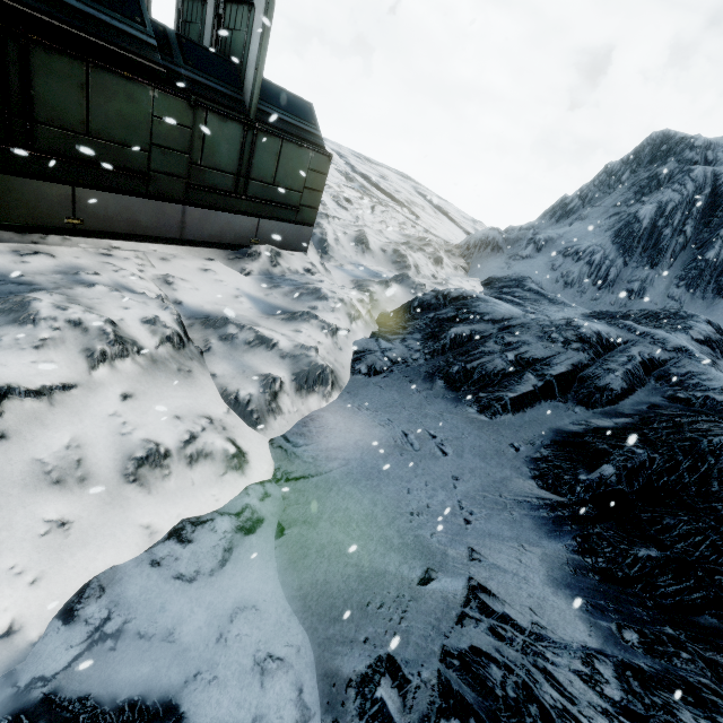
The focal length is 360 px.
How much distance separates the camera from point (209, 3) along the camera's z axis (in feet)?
25.4

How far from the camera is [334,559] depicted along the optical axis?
379cm

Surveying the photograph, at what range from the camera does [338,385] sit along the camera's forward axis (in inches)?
252

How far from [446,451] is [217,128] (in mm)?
7252

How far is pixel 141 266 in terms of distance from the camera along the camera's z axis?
674 cm

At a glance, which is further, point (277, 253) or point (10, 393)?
point (277, 253)

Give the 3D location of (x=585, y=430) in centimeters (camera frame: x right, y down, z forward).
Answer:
(367, 114, 591)

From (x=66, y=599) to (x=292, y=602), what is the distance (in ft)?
6.09

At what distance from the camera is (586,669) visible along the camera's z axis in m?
2.93

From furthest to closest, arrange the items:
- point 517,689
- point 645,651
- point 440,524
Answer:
point 440,524 → point 645,651 → point 517,689

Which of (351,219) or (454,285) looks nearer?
(454,285)

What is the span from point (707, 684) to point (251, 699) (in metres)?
3.44

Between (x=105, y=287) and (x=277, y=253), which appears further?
(x=277, y=253)

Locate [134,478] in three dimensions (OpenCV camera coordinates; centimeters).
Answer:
(-229, 118, 366)

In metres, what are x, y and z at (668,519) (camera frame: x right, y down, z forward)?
(3.48, 1.79, 4.10)

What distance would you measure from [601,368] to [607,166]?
2171 centimetres

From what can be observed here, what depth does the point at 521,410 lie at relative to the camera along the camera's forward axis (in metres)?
6.25

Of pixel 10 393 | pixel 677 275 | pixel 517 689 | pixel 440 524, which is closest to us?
pixel 517 689

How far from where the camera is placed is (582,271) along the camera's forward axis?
18.5 metres

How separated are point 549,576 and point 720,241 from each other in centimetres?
2086

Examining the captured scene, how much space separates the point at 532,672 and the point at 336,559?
1914 mm

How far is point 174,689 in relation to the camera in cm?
271

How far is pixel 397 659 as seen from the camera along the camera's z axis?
3.07 meters
